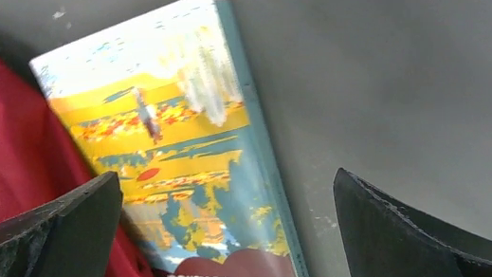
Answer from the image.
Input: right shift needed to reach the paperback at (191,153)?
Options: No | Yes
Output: No
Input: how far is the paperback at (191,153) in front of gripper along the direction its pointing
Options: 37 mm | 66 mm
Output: 37 mm
